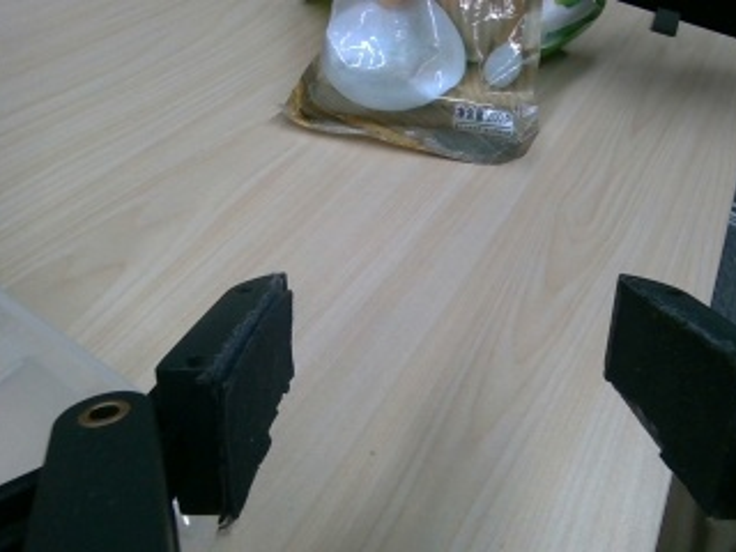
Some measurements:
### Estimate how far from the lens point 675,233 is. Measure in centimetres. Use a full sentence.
From the viewpoint of this photo, point 675,233 is 25.2 cm away.

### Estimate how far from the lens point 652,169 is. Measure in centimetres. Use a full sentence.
From the viewpoint of this photo, point 652,169 is 28.4 cm away.

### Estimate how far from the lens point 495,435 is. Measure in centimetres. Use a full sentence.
From the viewpoint of this photo, point 495,435 is 18.3 cm away.

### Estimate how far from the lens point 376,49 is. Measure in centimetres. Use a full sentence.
From the viewpoint of this photo, point 376,49 is 27.6 cm away.

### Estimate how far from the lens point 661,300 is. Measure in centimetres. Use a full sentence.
From the viewpoint of this photo, point 661,300 is 8.4 cm away.

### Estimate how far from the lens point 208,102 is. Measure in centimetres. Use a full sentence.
From the viewpoint of this photo, point 208,102 is 30.8 cm away.

